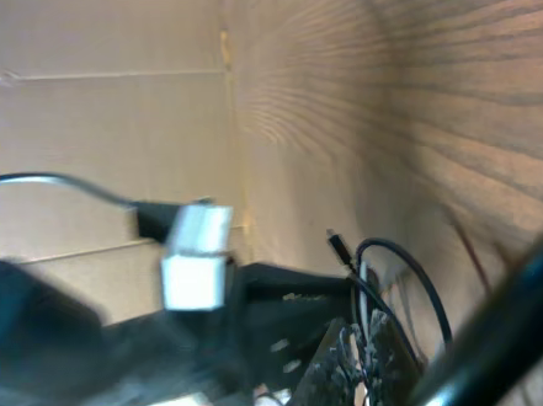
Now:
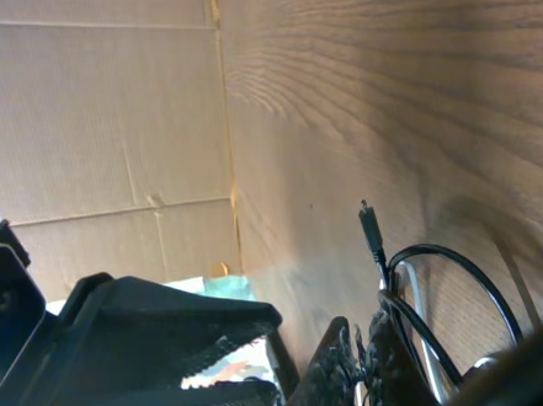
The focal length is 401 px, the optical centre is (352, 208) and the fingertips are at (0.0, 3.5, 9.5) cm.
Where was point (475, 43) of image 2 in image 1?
[416, 76]
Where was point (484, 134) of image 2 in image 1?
[427, 145]
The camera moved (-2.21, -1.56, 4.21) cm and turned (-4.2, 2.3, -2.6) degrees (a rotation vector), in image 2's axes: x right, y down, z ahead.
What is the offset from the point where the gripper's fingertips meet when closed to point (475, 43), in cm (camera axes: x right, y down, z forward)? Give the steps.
Same point in image 1: (416, 76)
Lens distortion: small
With the camera's turn undone = (416, 76) rotated by (4.2, -2.3, 2.6) degrees = (408, 46)
Parallax in x = 408 - 475 = -67 px
Pixels from centre = 408 - 352 = 56 px
Depth = (focal length · move right - pixels from centre · move ahead) / parallax = (401 · (-2.21) - 56 · 4.21) / (-67) = (-886.21 - 235.76) / (-67) = -1121.97 / (-67) = 16.7 cm
Right of the camera = (x - centre x) · depth / focal length = (475 - 352) · 16.7 / 401 = 5.1 cm
Down from the camera = (y - centre y) · depth / focal length = (43 - 208) · 16.7 / 401 = -6.9 cm
From the fingertips = (right, down, depth) - fingertips = (5.1, -6.9, 16.7) - (0.0, 3.5, 9.5) = (5.1, -10.4, 7.2) cm
Would the fingertips close on that exact spot? no
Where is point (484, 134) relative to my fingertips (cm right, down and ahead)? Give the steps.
Same point in image 1: (427, 145)
Lens distortion: small
With the camera's turn undone = (427, 145) rotated by (4.2, -2.3, 2.6) degrees = (415, 118)
Parallax in x = 415 - 484 = -69 px
Pixels from centre = 415 - 352 = 63 px
Depth = (focal length · move right - pixels from centre · move ahead) / parallax = (401 · (-2.21) - 63 · 4.21) / (-69) = (-886.21 - 265.23) / (-69) = -1151.44 / (-69) = 16.7 cm
Right of the camera = (x - centre x) · depth / focal length = (484 - 352) · 16.7 / 401 = 5.5 cm
Down from the camera = (y - centre y) · depth / focal length = (134 - 208) · 16.7 / 401 = -3.1 cm
From the fingertips = (right, down, depth) - fingertips = (5.5, -3.1, 16.7) - (0.0, 3.5, 9.5) = (5.5, -6.6, 7.2) cm
Would the fingertips close on that exact spot? no
